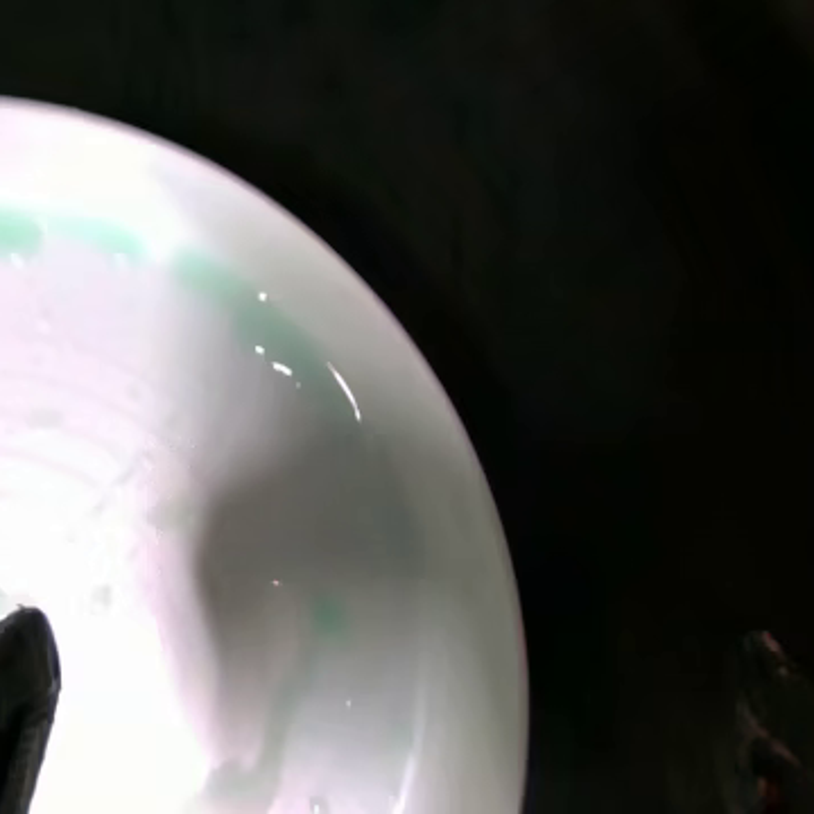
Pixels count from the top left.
* **the black tray seen at x=735, y=340 offset left or right of the gripper:** 68 mm right
* **the plate seen at x=102, y=340 in-plane fingertip correction:** 47 mm left, then 27 mm up
* **the black tray seen at x=735, y=340 offset above or below gripper aim (wrist camera):** 26 mm up
* **forward distance from the jaw tips along the tool axis to the black tray seen at x=735, y=340:** 56 mm
